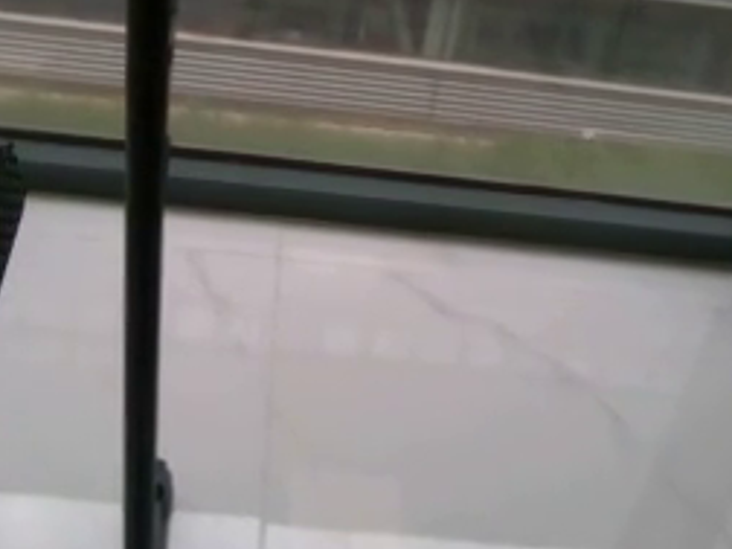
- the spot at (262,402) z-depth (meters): 1.13
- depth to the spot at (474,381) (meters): 1.23
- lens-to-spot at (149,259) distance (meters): 0.56
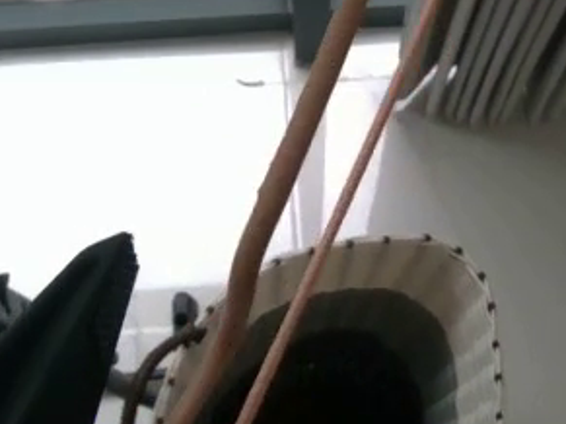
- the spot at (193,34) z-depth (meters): 1.26
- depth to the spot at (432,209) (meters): 1.13
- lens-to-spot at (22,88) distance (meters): 1.23
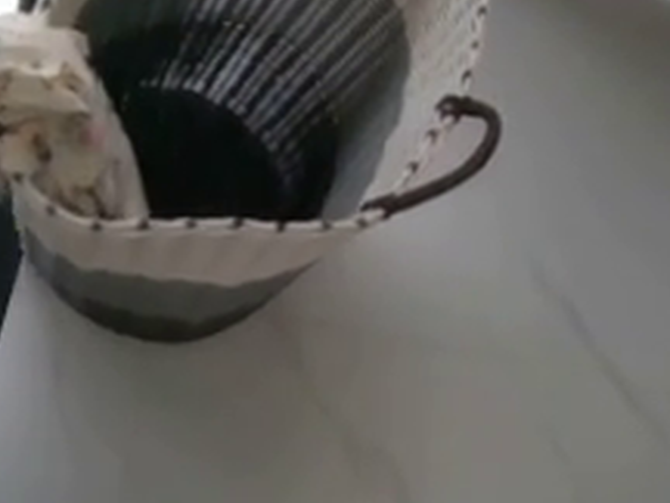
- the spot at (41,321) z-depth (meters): 1.11
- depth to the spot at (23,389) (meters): 1.08
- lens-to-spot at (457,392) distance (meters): 1.27
